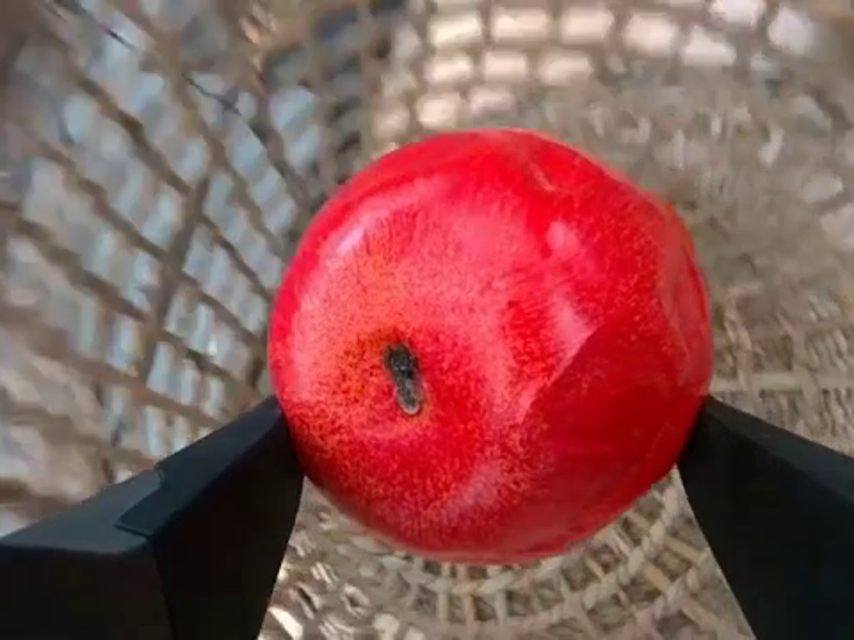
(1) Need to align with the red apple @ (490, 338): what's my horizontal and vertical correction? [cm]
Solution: 0 centimetres left, 3 centimetres up
